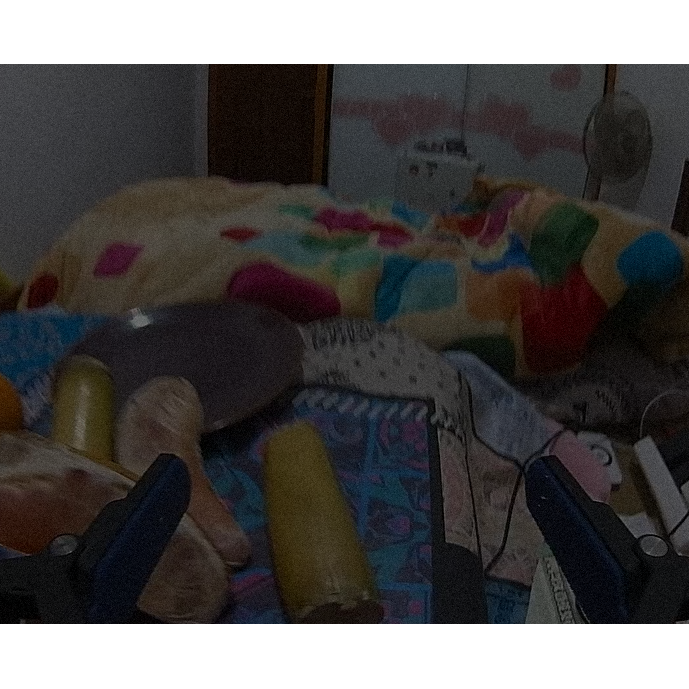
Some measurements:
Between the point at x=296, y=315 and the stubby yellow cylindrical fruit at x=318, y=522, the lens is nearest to the stubby yellow cylindrical fruit at x=318, y=522.
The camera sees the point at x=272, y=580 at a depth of 15.5 centimetres.
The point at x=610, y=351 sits 51.7 centimetres from the camera.
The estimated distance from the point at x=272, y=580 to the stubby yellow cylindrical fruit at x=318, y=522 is 3.9 centimetres.
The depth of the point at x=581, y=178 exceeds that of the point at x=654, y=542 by 170.7 centimetres.
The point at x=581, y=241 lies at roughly 52.4 centimetres from the camera.
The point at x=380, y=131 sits 186.1 centimetres from the camera.
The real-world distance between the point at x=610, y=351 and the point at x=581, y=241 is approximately 17.4 centimetres.
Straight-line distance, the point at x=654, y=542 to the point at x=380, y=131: 213.1 centimetres.
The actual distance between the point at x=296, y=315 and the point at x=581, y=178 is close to 201.5 centimetres.
